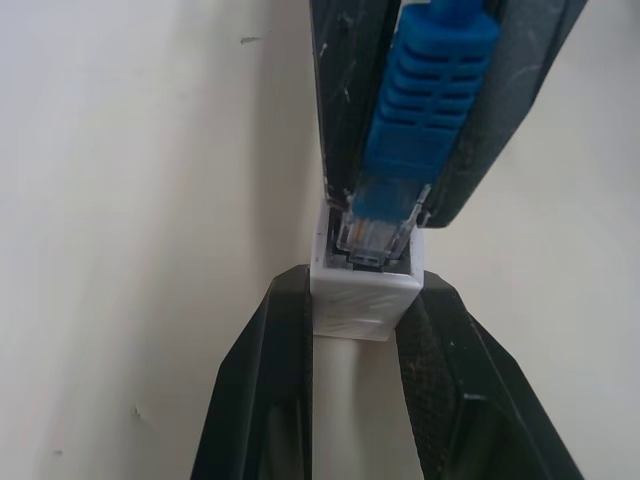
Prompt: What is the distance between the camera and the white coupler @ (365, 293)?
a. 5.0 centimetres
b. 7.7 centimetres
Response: b. 7.7 centimetres

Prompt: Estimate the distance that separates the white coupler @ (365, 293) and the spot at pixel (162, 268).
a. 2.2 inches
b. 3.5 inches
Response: a. 2.2 inches

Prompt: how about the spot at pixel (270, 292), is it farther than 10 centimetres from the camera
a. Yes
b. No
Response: b. No

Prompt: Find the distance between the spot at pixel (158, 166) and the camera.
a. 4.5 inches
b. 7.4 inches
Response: a. 4.5 inches

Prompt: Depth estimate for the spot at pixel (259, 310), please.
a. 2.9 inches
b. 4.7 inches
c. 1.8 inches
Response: a. 2.9 inches

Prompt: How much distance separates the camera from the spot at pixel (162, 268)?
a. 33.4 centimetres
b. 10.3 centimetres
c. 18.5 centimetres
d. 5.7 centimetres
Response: b. 10.3 centimetres

